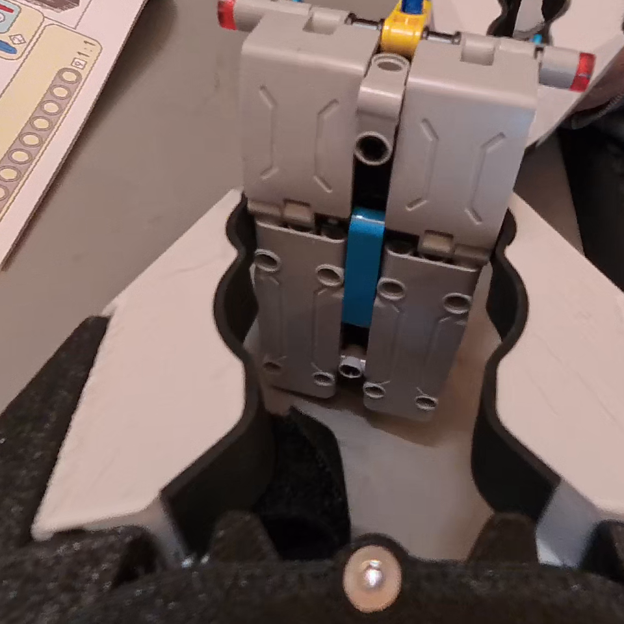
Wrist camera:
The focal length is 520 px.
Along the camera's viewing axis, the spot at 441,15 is 15cm out.
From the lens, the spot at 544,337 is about 8cm away.
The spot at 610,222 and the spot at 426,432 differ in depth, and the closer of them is the spot at 426,432.
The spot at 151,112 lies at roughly 22cm from the camera.
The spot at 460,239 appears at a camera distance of 11cm.
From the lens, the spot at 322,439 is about 17cm away.
